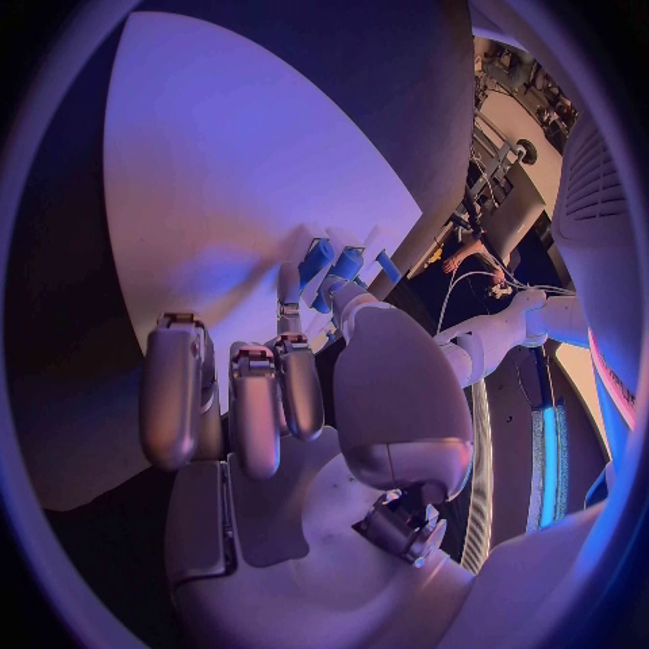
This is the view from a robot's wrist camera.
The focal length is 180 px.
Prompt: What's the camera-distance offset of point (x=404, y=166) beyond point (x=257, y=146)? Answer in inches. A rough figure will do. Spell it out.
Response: three inches

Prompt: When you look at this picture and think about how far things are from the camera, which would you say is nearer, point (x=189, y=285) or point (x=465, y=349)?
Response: point (x=189, y=285)

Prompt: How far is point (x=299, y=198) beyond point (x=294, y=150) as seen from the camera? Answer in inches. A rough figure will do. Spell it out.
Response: one inch

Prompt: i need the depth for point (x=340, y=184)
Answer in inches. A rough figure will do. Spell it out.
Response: four inches

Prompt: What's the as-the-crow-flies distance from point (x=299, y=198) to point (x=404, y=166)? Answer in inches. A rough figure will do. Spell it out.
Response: five inches

